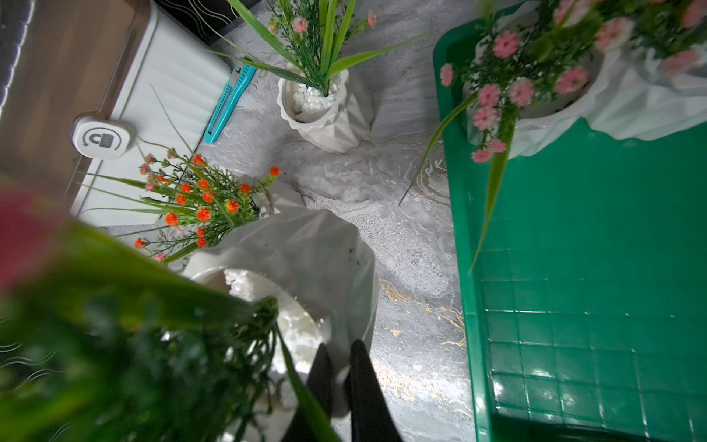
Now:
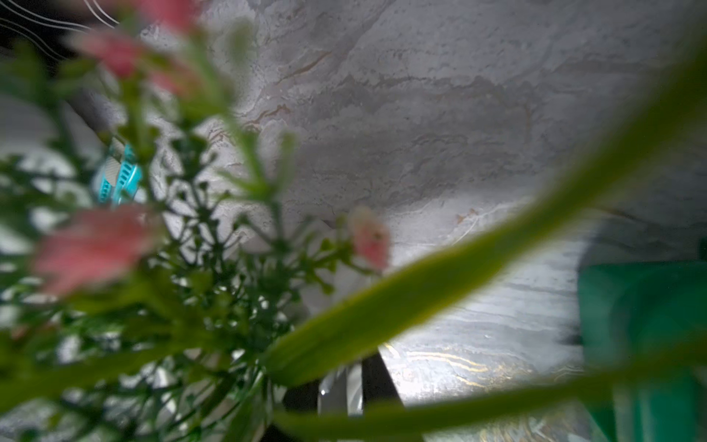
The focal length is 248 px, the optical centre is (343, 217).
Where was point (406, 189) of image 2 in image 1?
[380, 66]
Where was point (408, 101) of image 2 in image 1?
[382, 29]
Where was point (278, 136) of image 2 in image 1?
hidden
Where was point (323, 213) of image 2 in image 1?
hidden
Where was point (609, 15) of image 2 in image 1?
out of view
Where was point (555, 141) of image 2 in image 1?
[439, 35]
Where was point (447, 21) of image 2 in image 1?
out of view
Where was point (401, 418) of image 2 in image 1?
on the gripper
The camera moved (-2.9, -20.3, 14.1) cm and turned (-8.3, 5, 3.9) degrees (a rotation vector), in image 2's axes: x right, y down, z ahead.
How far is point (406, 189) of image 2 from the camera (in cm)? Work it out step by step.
Same point in image 1: (380, 66)
Lens distortion: small, but non-square pixels can throw off triangulation
Depth by eye ~ 13.8 cm
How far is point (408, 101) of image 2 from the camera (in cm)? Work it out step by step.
Same point in image 1: (382, 29)
Lens distortion: small, but non-square pixels can throw off triangulation
Depth by eye ~ 13.3 cm
